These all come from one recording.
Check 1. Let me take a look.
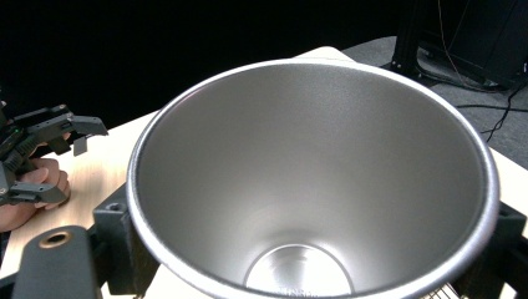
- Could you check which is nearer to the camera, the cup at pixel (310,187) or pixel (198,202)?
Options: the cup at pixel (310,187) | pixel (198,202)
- pixel (198,202)
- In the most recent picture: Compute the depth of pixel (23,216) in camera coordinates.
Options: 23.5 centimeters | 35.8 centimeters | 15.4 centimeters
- 35.8 centimeters
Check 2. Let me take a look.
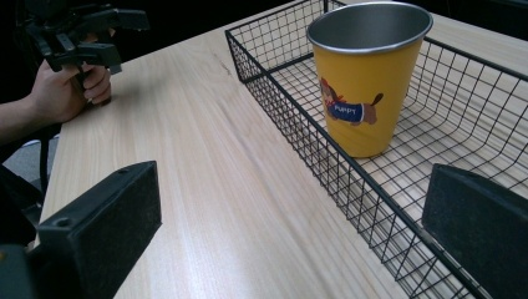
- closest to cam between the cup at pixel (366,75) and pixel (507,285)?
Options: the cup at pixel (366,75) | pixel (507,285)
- pixel (507,285)
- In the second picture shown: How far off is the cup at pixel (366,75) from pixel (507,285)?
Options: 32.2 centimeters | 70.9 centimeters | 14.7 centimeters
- 14.7 centimeters
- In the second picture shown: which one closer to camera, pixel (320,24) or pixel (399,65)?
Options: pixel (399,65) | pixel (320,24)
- pixel (399,65)
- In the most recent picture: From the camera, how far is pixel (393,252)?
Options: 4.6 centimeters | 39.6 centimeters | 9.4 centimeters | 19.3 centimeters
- 19.3 centimeters
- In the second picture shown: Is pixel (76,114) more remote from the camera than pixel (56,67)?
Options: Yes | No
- Yes
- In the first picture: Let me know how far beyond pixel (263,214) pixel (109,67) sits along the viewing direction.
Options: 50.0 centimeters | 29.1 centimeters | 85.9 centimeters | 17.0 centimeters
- 85.9 centimeters
